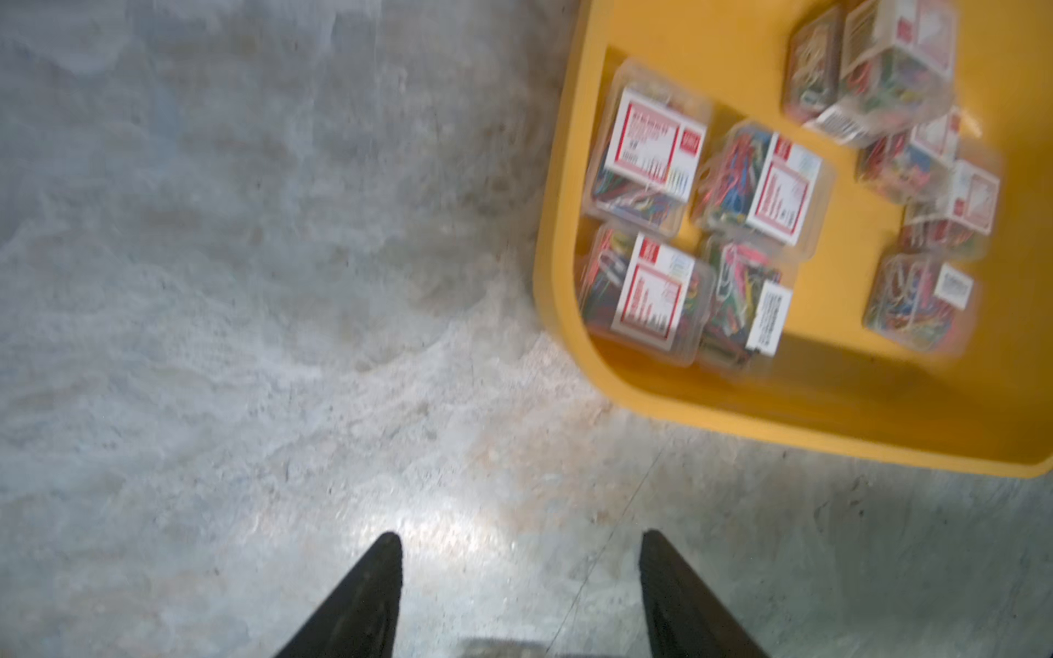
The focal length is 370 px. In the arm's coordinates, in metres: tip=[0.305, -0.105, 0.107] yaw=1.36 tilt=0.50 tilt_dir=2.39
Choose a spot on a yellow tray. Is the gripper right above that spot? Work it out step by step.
Yellow tray: pixel (861, 398)
Going straight down, the gripper lands at: (468, 432)
Error right in the picture ≈ 0.282 m
Error up in the picture ≈ 0.000 m
Picture right, in the arm's axes = (cos(yaw), sin(yaw)) = (cos(1.36), sin(1.36)) = (0.209, 0.978)
Picture up, in the arm's axes = (-sin(yaw), cos(yaw)) = (-0.978, 0.209)
Move = error right × picture right + error up × picture up = 0.282 × (0.209, 0.978) + 0.000 × (-0.978, 0.209) = (0.059, 0.276) m
Goal = tip + move = (0.305, -0.105) + (0.059, 0.276) = (0.364, 0.171) m
Distance to move = √(0.059² + 0.276²) = 0.282 m
Lined up (within 0.02 m)? 0.282 ≥ 0.02, so no
